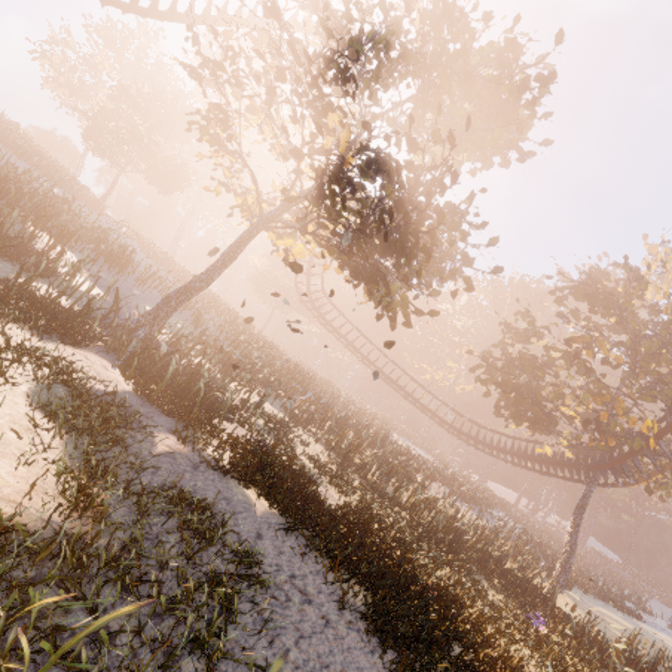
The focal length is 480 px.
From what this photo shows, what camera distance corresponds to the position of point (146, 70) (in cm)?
5343

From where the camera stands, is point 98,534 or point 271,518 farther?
point 271,518

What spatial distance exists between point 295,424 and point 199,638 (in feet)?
51.4

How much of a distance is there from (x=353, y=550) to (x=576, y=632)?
42.8ft

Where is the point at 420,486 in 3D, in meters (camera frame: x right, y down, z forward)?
(3.80, 6.77, 20.45)

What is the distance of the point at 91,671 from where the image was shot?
11.7 ft

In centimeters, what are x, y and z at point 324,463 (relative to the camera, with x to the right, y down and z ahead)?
(-31, 433, 1577)

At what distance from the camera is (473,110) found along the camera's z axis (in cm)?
1658

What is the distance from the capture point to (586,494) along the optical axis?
83.5 ft

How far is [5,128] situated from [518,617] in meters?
43.5

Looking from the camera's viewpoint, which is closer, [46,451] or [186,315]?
[46,451]

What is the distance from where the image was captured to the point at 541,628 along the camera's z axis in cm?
1330

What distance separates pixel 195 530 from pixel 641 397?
875 inches

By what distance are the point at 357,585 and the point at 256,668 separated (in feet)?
13.3

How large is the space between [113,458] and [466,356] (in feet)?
173

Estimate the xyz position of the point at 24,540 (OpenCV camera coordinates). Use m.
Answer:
(-2.89, 1.94, 4.57)

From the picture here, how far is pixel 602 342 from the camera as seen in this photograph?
2233 centimetres

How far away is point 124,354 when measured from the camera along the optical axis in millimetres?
12144

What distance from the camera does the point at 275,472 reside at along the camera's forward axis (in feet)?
35.4

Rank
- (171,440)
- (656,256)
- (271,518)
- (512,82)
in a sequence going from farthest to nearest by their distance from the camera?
1. (656,256)
2. (512,82)
3. (171,440)
4. (271,518)

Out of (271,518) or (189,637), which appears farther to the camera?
(271,518)

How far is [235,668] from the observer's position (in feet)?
14.7

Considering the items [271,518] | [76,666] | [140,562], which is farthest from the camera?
[271,518]
